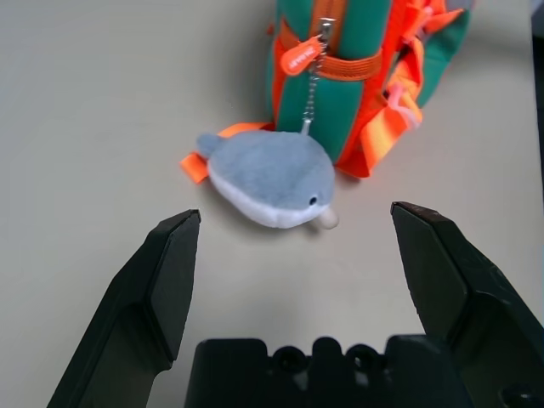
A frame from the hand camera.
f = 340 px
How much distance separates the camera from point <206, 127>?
294 mm
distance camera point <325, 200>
223 mm
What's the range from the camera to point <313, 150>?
223 mm
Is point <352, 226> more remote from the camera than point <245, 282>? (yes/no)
yes
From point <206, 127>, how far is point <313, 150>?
115 mm
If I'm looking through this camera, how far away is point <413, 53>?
248 mm
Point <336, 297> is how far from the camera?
228 mm
